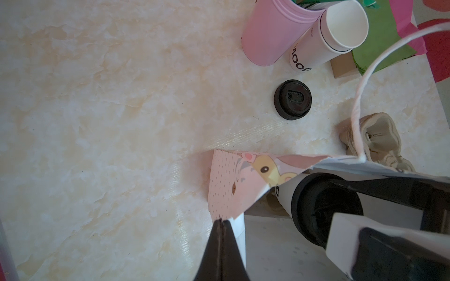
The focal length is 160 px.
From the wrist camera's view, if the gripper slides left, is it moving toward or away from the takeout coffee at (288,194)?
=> Away from.
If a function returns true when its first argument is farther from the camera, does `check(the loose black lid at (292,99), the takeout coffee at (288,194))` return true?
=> Yes.
